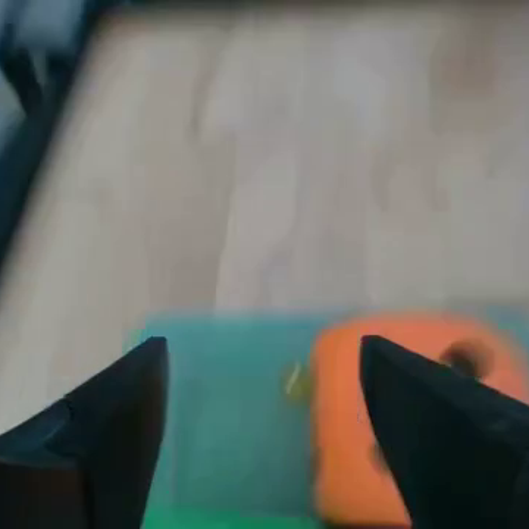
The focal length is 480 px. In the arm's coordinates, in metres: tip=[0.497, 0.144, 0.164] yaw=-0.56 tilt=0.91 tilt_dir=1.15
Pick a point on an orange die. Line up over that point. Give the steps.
Orange die: pixel (346, 426)
Where the gripper would land: (296, 465)
Offset right in the image ≈ 0.022 m
Offset up in the image ≈ -0.001 m
Image right, in the arm's axes = (cos(yaw), sin(yaw)) = (cos(-0.56), sin(-0.56)) = (0.847, -0.531)
Image up, in the arm's axes = (-sin(yaw), cos(yaw)) = (0.531, 0.847)
Move = offset right × image right + offset up × image up = 0.022 × (0.847, -0.531) + (-0.001) × (0.531, 0.847) = (0.018, -0.013) m
Goal = tip + move = (0.497, 0.144) + (0.018, -0.013) = (0.515, 0.131) m
Distance to move = √(0.018² + (-0.013)²) = 0.022 m
Already lined up (within 0.02 m)? 0.022 ≥ 0.02, so no
